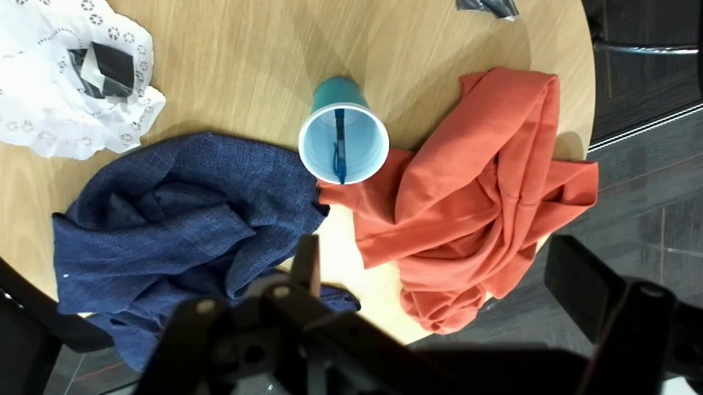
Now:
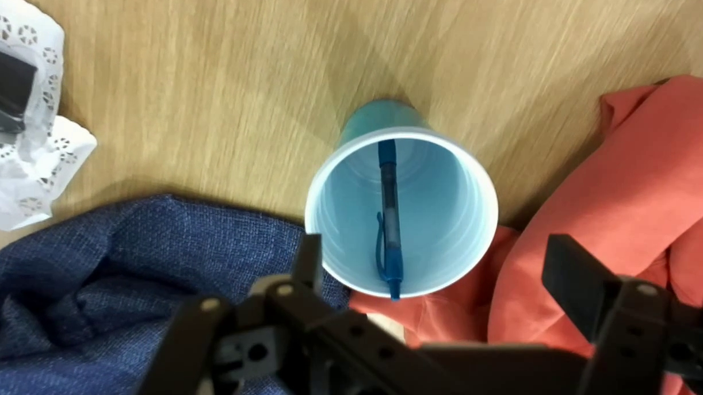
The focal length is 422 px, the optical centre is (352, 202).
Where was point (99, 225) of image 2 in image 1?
[168, 150]
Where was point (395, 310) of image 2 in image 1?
[346, 198]
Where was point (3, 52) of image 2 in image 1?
[113, 47]
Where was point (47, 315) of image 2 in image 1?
[137, 204]
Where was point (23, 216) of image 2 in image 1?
[122, 145]
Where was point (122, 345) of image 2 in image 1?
[185, 221]
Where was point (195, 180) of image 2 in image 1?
[225, 123]
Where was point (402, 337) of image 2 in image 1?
[350, 220]
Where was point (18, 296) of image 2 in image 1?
[118, 193]
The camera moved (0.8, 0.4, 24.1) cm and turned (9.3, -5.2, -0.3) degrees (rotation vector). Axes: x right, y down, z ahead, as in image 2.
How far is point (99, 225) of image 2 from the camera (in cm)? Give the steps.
Same point in image 1: (168, 150)
Lens distortion: small
With the camera's turn undone = (168, 150) rotated by (-9.3, 5.2, 0.3) degrees = (213, 219)
Shift in x = 213 - 99 = 114 px
Pixels from centre = 213 - 352 = -139 px
Depth = (focal length × move right - pixels from centre × move ahead) / shift = (422 × 0.8 - (-139) × 24.1) / 114 = (337.6 - (-3349.9)) / 114 = 3687.5 / 114 = 32.3 cm
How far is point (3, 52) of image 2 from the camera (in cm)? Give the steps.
Same point in image 1: (113, 47)
Lens distortion: small
With the camera's turn undone = (113, 47) rotated by (-9.3, 5.2, 0.3) degrees = (171, 125)
Shift in x = 171 - 3 = 168 px
Pixels from centre = 171 - 352 = -181 px
Depth = (focal length × move right - pixels from centre × move ahead) / shift = (422 × 0.8 - (-181) × 24.1) / 168 = (337.6 - (-4362.1)) / 168 = 4699.7 / 168 = 28.0 cm
